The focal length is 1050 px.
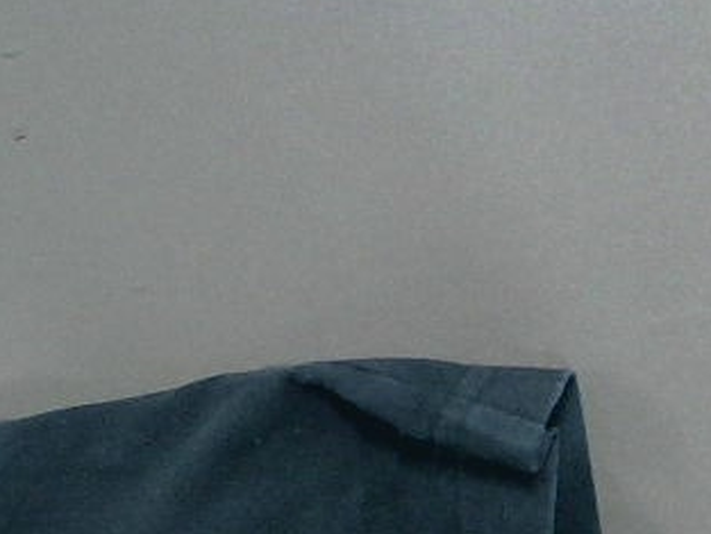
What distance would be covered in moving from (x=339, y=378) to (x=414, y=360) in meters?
0.018

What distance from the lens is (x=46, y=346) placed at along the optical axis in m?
0.268

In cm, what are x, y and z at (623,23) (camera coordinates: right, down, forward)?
(6.1, -5.5, 24.0)

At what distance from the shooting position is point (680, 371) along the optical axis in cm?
23.6

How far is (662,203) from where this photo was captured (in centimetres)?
23.8

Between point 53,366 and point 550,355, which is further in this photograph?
point 53,366

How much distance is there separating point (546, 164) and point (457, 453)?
6.9 cm

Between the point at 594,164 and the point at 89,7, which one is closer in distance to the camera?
the point at 594,164

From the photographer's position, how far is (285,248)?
0.837 ft

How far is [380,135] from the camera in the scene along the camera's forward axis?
251 millimetres

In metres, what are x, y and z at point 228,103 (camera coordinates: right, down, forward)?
(-0.031, -0.040, 0.259)

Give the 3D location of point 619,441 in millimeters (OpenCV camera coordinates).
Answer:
(60, 40, 238)

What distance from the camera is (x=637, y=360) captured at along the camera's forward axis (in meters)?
0.238

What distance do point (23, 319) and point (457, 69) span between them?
4.95 inches

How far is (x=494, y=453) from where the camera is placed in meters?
0.233

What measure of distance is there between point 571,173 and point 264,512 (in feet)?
0.344

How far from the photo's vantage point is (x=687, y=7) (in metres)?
0.238

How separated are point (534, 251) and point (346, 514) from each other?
75mm

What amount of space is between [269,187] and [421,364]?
57mm

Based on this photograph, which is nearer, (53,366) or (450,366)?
(450,366)

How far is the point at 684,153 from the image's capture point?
23.7cm
